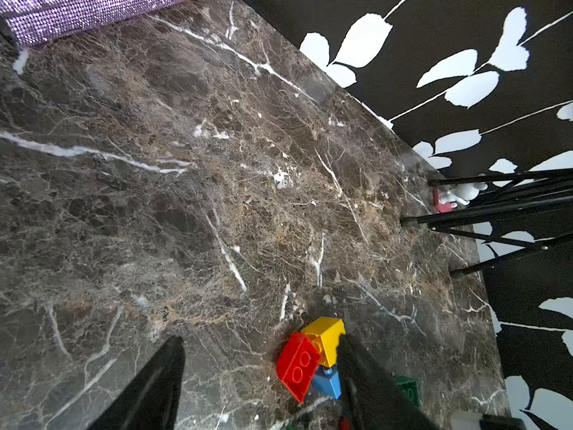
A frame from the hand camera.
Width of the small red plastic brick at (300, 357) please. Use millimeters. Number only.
39
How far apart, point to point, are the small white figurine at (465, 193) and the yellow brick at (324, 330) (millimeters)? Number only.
490
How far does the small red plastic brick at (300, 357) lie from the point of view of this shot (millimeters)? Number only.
245
